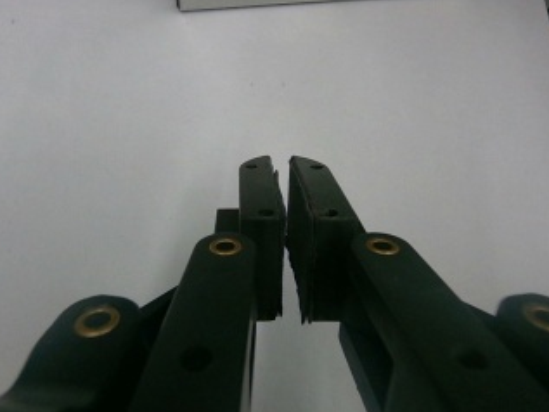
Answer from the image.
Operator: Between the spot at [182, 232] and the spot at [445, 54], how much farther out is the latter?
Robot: 6.2cm.
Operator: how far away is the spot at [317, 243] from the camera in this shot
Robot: 7.7cm.
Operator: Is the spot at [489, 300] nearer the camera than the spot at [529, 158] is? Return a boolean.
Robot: True
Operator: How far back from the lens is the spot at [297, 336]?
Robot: 12.1cm.
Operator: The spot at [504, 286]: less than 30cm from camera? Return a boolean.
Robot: True
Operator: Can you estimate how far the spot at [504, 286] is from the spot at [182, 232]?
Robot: 12.0cm.
